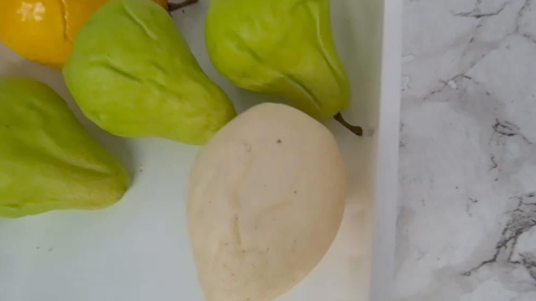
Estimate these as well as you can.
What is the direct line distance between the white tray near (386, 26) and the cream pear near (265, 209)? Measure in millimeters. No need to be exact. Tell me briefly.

85 mm

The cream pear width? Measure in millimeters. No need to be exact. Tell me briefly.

78 mm or so.

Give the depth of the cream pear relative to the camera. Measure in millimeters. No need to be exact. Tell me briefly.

Close to 142 mm.

